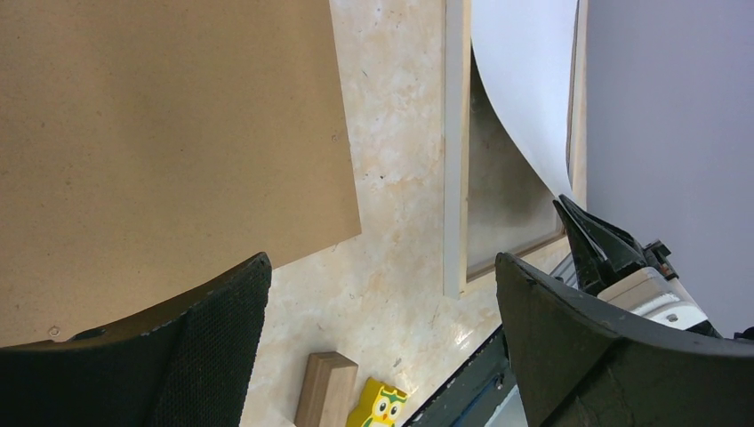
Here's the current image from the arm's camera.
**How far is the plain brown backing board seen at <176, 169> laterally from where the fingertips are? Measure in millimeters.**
Left: 122 millimeters.

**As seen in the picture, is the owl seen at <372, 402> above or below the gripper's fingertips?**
Below.

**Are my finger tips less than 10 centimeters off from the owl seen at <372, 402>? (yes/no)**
No.

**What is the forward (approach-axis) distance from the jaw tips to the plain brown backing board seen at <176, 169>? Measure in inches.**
3.3 inches.

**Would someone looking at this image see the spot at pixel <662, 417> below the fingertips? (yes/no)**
Yes.

